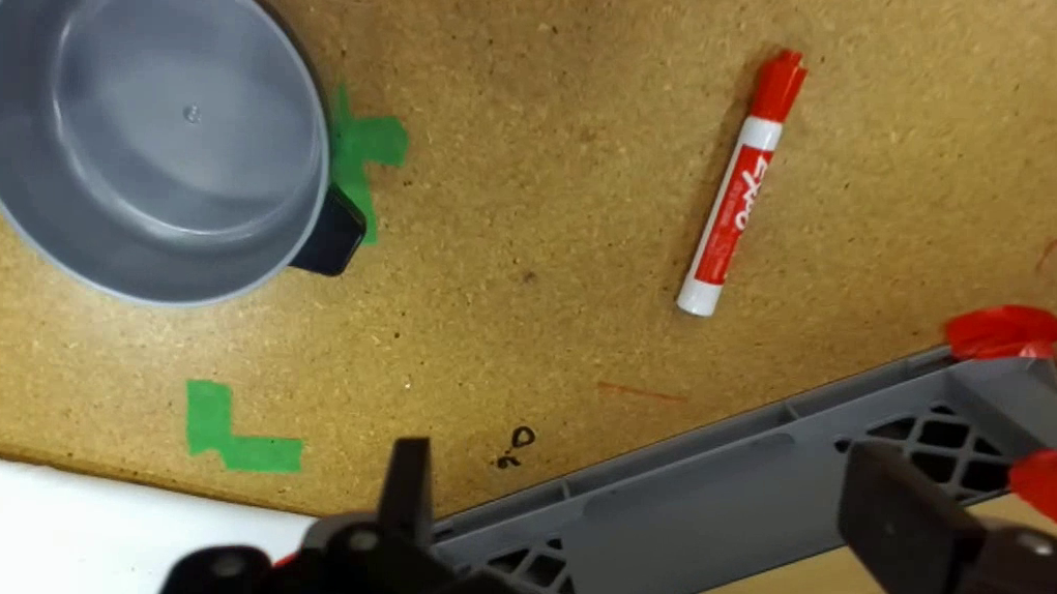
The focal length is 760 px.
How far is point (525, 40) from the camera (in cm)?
31.6
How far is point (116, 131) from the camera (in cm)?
31.9
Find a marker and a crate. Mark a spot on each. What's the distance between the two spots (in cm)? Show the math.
Marker: pixel (742, 191), depth ≈ 34.0 cm
Crate: pixel (716, 518), depth ≈ 38.5 cm
Difference across the image ≈ 15.5 cm
Depth difference = 38.5 − 34.0 = 4.5 cm
Distance = √(difference across the image² + depth difference²) = √(15.5² + 4.5²) = 16.1 cm
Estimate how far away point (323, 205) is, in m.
0.288
